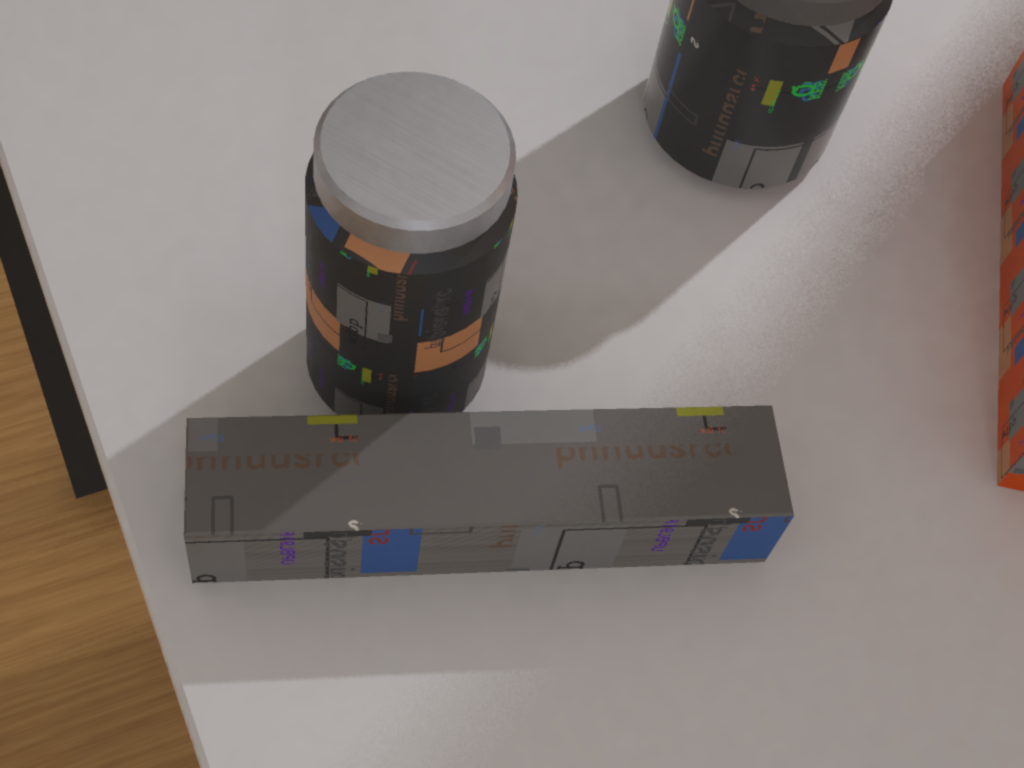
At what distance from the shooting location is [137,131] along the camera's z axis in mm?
576

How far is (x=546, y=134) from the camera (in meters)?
0.599

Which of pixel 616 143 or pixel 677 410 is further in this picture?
pixel 616 143

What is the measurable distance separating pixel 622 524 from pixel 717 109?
0.174 m

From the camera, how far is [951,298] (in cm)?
58.0

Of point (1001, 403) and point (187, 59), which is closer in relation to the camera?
point (1001, 403)

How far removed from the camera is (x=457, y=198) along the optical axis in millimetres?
422

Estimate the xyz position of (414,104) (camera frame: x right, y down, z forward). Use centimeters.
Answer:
(-2.9, -8.2, 43.8)

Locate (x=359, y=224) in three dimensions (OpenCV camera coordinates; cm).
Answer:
(-4.3, -4.5, 42.1)

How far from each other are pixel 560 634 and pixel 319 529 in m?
0.090

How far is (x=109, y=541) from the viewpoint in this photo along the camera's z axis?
1.329 metres

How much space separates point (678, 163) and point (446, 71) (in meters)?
0.103

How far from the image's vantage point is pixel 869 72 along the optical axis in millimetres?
636

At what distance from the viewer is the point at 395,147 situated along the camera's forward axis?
429 millimetres

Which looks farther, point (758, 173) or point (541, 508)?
point (758, 173)

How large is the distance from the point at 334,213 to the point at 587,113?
0.678 feet

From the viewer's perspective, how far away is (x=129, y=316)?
1.752 ft
